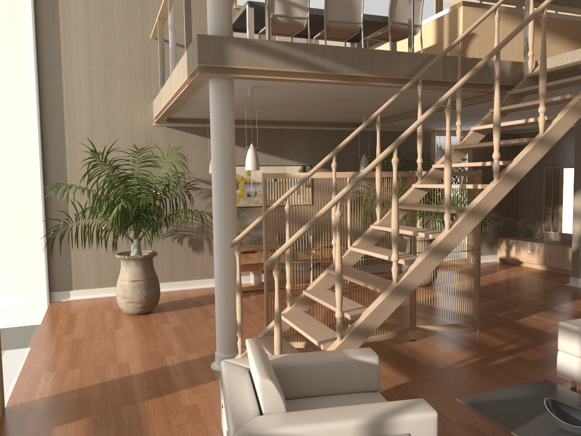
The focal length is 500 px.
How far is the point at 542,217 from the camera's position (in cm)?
901

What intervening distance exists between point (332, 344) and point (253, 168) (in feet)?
7.05

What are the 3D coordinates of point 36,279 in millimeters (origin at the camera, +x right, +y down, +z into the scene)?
(-2822, 676, 5580)

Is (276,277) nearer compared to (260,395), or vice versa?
(260,395)

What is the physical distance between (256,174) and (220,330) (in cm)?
381

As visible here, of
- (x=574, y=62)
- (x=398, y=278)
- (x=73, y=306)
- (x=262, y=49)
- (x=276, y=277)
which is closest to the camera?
(x=276, y=277)

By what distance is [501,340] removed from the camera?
4.85 m

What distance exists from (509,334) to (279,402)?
3641mm

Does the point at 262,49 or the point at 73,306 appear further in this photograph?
the point at 73,306

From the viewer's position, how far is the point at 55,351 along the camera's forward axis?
4.75 m

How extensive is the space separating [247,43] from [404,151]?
514 centimetres

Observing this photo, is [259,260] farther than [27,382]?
Yes

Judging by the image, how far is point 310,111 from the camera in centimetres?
667

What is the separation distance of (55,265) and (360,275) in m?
4.72

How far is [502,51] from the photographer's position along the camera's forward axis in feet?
20.1

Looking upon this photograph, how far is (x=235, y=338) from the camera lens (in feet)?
13.9

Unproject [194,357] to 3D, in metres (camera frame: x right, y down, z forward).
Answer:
(-0.86, 1.25, 4.53)

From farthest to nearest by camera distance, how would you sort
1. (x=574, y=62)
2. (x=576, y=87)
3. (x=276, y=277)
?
1. (x=576, y=87)
2. (x=574, y=62)
3. (x=276, y=277)

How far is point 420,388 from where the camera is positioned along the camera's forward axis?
3.80 m

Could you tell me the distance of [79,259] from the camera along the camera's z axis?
6.87m

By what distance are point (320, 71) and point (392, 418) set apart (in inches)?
116

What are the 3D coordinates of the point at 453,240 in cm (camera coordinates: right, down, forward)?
(113, 16, 349)

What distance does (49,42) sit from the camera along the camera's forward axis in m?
6.57
